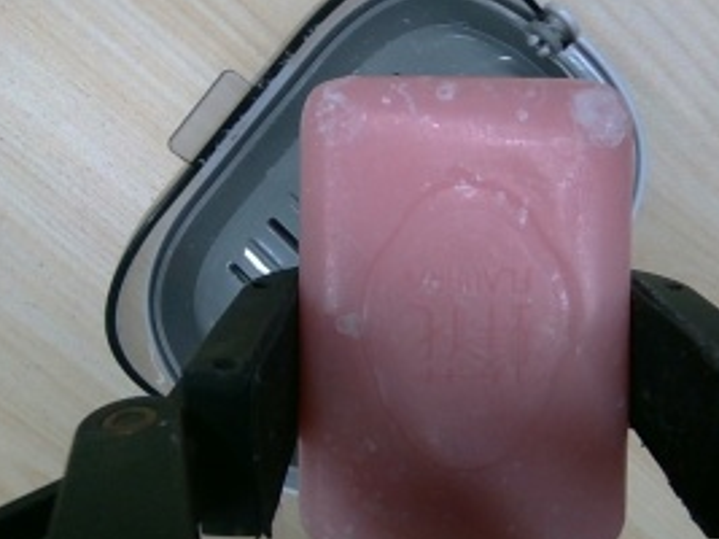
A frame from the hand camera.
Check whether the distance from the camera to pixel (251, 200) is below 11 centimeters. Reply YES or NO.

NO

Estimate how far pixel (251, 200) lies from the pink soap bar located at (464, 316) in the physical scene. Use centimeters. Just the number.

9.1

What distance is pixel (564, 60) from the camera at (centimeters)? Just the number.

12.7

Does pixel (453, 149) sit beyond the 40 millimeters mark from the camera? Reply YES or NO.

YES

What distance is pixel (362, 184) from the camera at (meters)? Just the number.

0.085

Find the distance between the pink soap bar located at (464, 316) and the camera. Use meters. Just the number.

0.084

